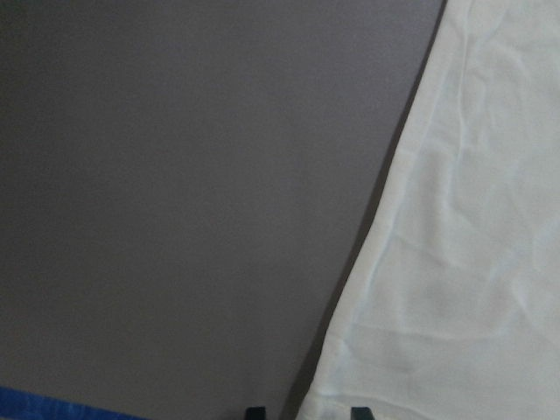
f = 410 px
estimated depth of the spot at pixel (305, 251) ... 6.4 inches
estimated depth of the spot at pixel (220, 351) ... 6.2 inches
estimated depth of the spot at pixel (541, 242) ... 7.3 inches
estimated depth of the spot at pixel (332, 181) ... 6.5 inches
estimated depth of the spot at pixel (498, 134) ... 7.1 inches
